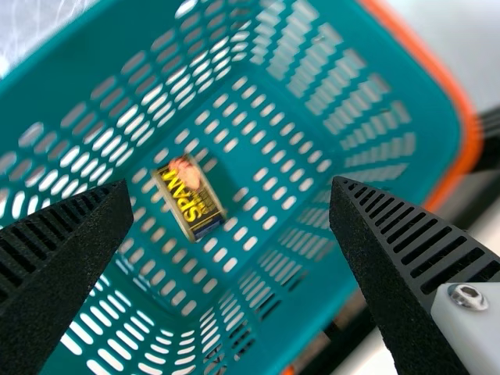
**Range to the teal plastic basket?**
42.5 centimetres.

